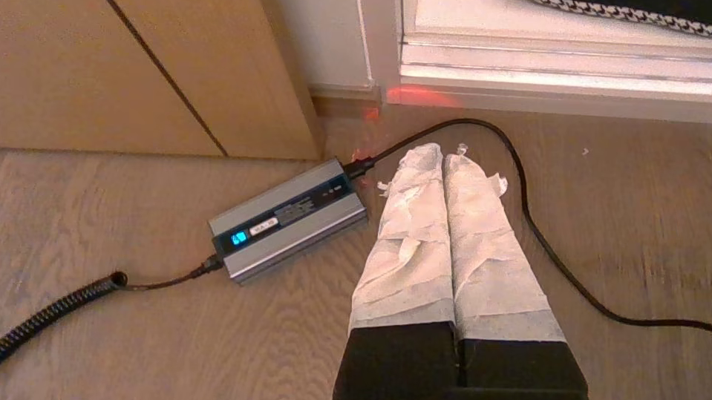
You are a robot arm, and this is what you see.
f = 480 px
Question: For this image, determine the depth of the surface at [564, 162]. [millimetres] Number only.
Answer: 796

Question: At what distance from the camera does the surface at [270, 7] appear? [millimetres] Number only.
Answer: 528

Question: I'd like to know the distance between the surface at [300, 107] and the surface at [270, 7]. [millimetres] Number only.
Answer: 176

